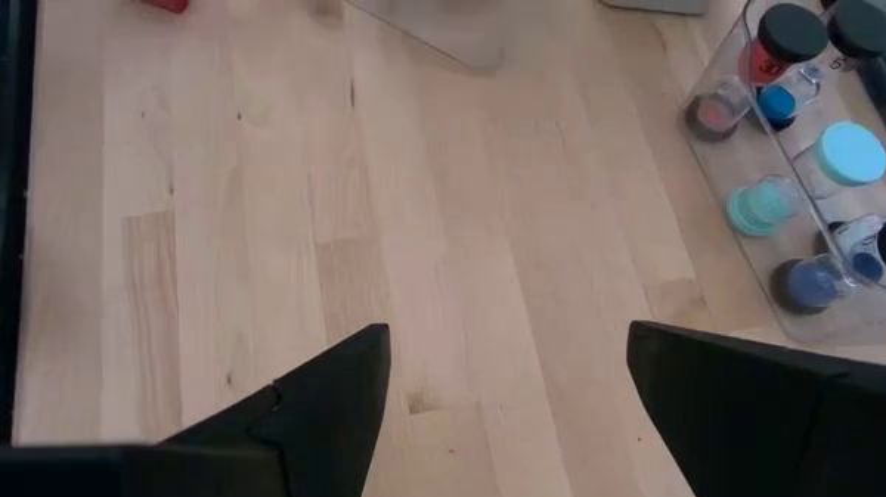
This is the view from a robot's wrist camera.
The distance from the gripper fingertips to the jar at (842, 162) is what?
Approx. 305 millimeters
